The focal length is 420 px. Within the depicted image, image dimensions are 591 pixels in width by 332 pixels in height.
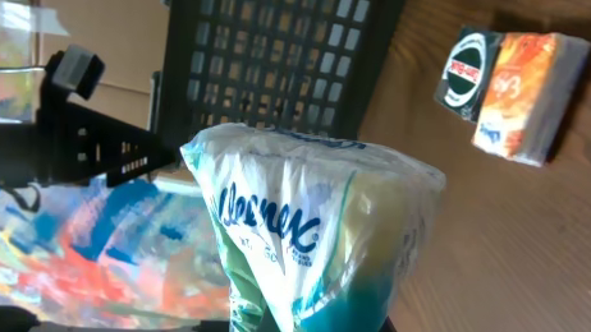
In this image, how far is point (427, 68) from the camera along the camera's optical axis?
0.420m

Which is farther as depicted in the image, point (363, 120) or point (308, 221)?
point (363, 120)

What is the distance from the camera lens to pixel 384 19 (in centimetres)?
52.3

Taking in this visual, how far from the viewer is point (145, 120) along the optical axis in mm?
945

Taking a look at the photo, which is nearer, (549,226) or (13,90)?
(549,226)

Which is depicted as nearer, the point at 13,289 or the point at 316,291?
the point at 316,291

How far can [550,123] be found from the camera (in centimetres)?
23.0

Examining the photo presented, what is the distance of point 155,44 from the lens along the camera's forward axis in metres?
0.891

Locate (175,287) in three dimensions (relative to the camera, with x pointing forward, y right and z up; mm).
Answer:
(1164, -333, -342)

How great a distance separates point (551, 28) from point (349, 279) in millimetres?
271

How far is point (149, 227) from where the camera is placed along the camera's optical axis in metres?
1.084

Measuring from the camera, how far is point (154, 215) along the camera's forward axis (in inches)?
42.23

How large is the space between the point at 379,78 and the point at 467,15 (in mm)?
196

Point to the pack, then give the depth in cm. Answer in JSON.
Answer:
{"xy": [314, 249], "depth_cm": 6.9}

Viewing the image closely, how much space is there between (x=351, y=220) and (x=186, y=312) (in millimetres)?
1248

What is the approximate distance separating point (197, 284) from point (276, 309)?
3.826 ft

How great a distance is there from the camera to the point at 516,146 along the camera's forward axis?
9.20 inches

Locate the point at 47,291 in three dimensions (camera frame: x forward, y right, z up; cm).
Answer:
(112.9, -66.6, -34.0)
